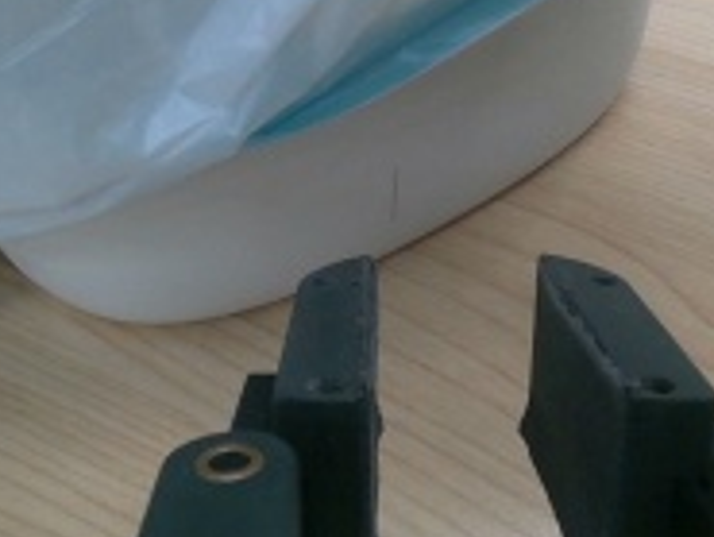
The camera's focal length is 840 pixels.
Compute the norm of the vector from the spot at pixel (314, 368) to the bin wall seen at (376, 187). I need it in m. Digits only. 0.094
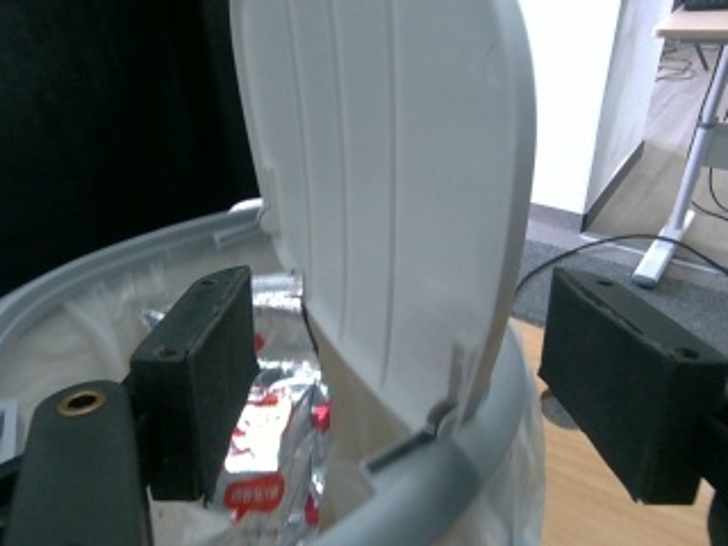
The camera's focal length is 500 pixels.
Compute the norm of the vector from the spot at pixel (706, 362) to the lid seen at (399, 192). I need it in m. Digits only. 0.071
